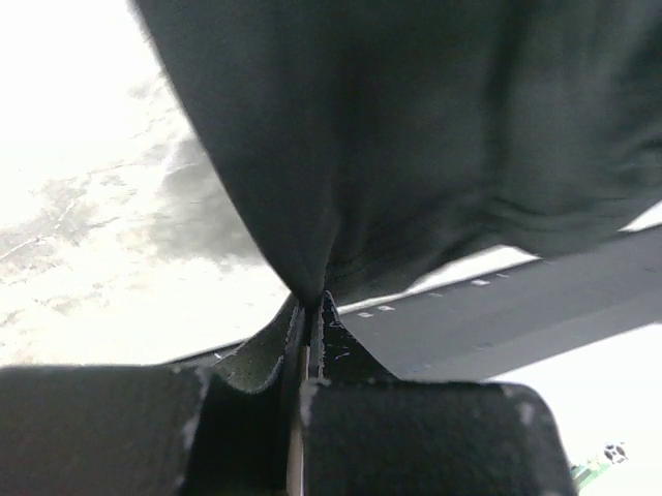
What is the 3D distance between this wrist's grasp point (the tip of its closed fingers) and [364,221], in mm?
37

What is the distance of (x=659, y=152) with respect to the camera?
0.174 metres

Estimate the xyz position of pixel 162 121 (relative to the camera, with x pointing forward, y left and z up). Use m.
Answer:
(0.115, 0.048, 0.037)

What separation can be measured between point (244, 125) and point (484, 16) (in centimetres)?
7.7

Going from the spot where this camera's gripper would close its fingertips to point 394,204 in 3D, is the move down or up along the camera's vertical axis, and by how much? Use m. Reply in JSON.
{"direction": "up", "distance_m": 0.036}

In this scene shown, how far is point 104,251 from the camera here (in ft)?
0.454

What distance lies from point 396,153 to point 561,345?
230 mm

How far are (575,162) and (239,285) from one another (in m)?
0.147

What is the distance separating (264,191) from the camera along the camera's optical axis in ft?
0.457

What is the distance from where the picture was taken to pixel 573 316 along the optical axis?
0.872 feet

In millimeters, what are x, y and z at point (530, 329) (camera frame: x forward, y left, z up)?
(260, -130, -51)

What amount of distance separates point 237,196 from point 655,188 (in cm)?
19.7

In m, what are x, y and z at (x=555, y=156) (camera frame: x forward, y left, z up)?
(0.159, -0.090, 0.037)

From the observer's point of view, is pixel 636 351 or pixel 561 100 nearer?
pixel 561 100

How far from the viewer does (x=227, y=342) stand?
190 mm

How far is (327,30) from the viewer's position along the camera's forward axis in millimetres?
108

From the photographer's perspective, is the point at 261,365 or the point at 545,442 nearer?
the point at 545,442

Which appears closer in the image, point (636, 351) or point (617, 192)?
point (617, 192)

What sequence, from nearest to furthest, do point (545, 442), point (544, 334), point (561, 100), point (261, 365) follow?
1. point (545, 442)
2. point (261, 365)
3. point (561, 100)
4. point (544, 334)

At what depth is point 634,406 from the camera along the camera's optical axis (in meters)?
0.472

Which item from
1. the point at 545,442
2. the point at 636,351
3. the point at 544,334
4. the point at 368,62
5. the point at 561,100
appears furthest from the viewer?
the point at 636,351

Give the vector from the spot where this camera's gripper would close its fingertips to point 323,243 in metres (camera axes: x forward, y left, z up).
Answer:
(0.010, -0.003, 0.021)

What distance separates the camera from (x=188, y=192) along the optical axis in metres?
0.132

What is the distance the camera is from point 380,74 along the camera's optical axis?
4.78 inches

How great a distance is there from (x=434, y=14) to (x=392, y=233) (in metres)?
0.082

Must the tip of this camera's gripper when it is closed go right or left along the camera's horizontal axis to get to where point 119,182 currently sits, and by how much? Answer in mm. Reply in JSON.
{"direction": "left", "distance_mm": 59}
